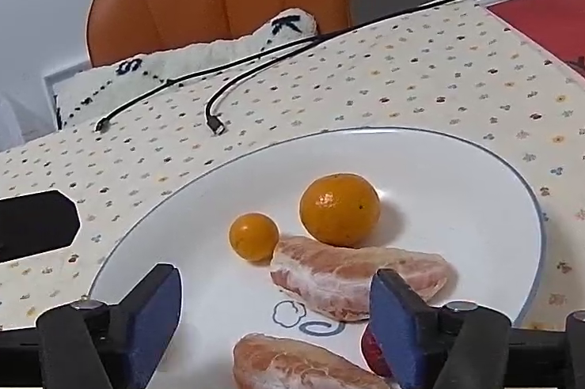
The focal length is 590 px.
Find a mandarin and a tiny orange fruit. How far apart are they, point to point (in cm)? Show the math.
Mandarin: pixel (339, 209), depth ≈ 28.3 cm
Tiny orange fruit: pixel (254, 236), depth ≈ 30.0 cm
Gap across the image ≈ 4.5 cm
Depth gap = 30.0 - 28.3 = 1.7 cm
Distance = √(gap across the image² + depth gap²) = √(4.5² + 1.7²) = 4.8 cm
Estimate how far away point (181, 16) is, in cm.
101.7
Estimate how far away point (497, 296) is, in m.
0.210
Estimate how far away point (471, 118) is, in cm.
38.3
